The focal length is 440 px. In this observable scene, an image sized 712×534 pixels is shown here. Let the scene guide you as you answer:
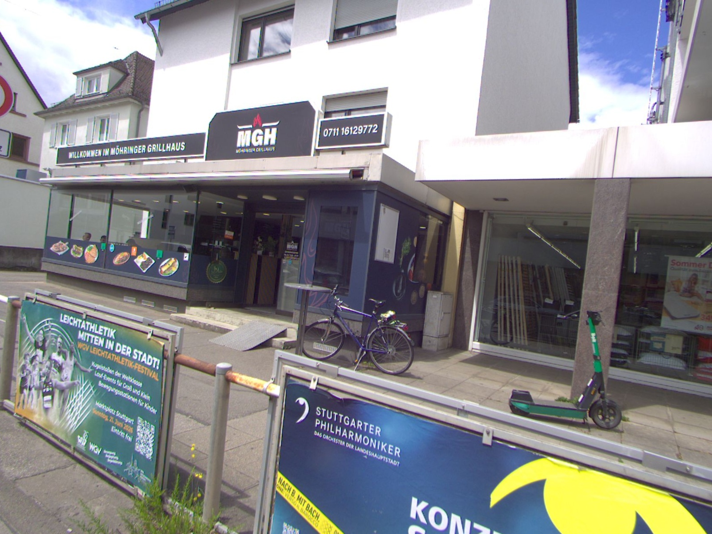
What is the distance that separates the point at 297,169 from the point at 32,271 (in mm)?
12960

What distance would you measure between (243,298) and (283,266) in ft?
4.23

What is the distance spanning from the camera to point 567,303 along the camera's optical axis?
8.30 meters

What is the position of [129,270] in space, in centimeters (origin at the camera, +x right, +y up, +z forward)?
(-523, -7, 1028)

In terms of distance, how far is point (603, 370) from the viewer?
4815 mm

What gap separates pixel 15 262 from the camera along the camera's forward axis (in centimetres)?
1506

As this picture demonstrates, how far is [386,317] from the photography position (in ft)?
20.0

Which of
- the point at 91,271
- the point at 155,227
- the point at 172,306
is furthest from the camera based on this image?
the point at 155,227

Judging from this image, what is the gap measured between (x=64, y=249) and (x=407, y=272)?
9714 mm

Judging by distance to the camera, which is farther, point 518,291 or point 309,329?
point 518,291

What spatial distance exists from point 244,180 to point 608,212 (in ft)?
18.8

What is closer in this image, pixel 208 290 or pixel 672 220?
pixel 672 220

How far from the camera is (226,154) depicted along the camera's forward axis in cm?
885

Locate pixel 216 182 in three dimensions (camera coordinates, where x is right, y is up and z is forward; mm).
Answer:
(-2592, 1508, 8262)

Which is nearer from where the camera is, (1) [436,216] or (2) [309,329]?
(2) [309,329]

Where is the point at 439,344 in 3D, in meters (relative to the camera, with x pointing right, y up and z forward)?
(1.65, -1.46, 8.57)

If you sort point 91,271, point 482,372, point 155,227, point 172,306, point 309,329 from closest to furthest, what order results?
point 309,329 → point 482,372 → point 172,306 → point 91,271 → point 155,227

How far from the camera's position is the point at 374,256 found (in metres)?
6.90

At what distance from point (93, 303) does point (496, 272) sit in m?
9.10

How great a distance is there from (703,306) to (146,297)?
10907mm

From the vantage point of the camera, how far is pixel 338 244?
7.17 meters

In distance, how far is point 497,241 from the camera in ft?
30.9

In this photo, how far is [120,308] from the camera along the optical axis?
391 inches
